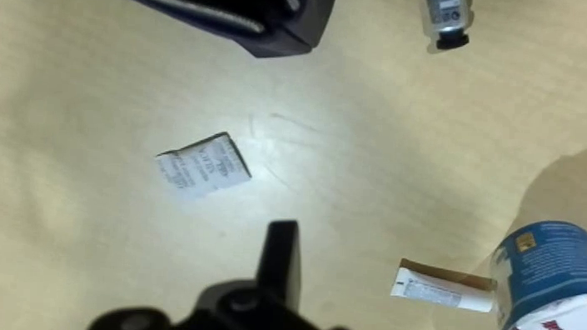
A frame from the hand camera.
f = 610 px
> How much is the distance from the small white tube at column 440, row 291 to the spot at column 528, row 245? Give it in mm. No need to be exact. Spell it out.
seventy-three millimetres
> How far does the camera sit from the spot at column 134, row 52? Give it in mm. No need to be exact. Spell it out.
three hundred fifty-three millimetres
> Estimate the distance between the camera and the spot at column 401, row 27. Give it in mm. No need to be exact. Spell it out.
three hundred twenty-seven millimetres
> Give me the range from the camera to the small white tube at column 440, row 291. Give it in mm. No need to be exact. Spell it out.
four hundred six millimetres
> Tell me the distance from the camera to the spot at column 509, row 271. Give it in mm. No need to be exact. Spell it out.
three hundred fifty-five millimetres
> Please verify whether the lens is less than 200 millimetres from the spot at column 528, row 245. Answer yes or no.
no
